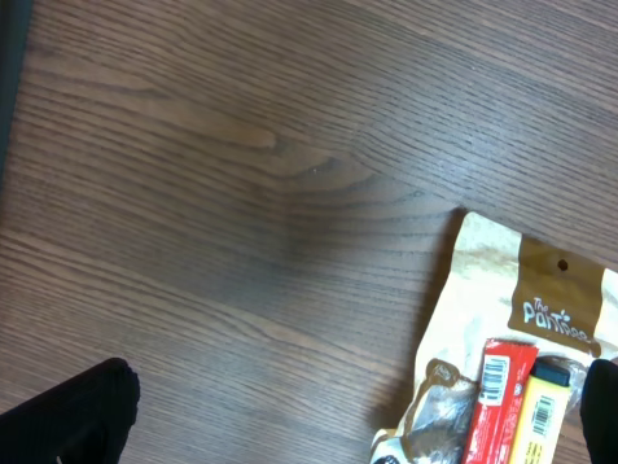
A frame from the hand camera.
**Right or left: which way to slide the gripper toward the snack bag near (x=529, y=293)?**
Going by the photo, right.

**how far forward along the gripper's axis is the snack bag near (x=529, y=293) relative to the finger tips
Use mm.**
Close to 148 mm.

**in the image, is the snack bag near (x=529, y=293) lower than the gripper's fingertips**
No.

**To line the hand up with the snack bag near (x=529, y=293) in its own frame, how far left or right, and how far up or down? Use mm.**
It's 112 mm right and 76 mm down in the gripper's frame.

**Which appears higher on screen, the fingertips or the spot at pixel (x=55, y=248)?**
In the 2D image, the spot at pixel (x=55, y=248) appears higher than the fingertips.

